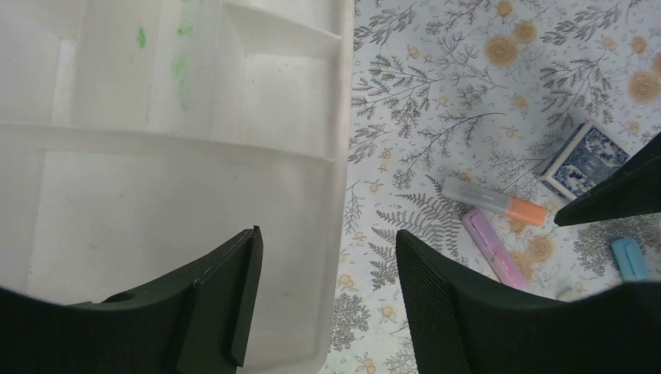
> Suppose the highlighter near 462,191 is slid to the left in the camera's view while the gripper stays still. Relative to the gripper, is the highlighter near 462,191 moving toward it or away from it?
Toward it.
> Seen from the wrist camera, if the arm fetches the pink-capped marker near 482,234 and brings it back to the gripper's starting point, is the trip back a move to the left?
Yes.
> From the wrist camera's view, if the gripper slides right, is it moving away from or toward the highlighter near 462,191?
Toward.
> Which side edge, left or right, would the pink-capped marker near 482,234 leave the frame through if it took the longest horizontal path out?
Left.
